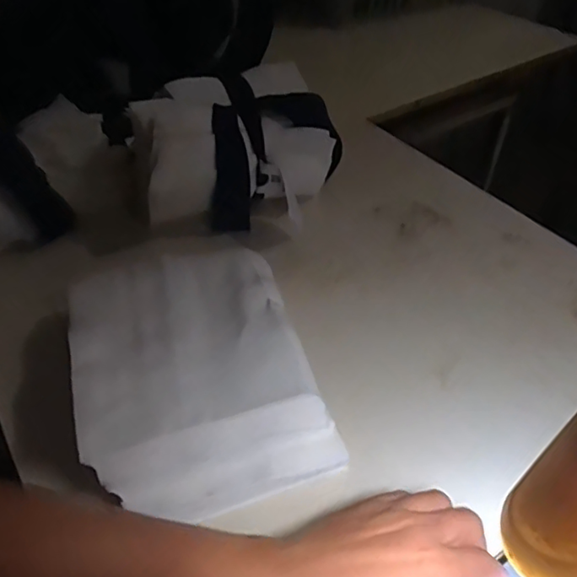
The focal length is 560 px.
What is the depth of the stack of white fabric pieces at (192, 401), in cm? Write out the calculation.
Edge pixels: (76, 442), (343, 442)
Actual span ≈ 19.9 cm
Span in pixels = 343 - 76 = 267 px
Distance = focal length * actual span / span in pixels = 560 * 19.9 / 267 = 41.7 cm
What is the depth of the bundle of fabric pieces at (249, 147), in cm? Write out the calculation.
Edge pixels: (136, 147), (341, 147)
Actual span ≈ 20.9 cm
Span in pixels = 341 - 136 = 205 px
Distance = focal length * actual span / span in pixels = 560 * 20.9 / 205 = 57.1 cm
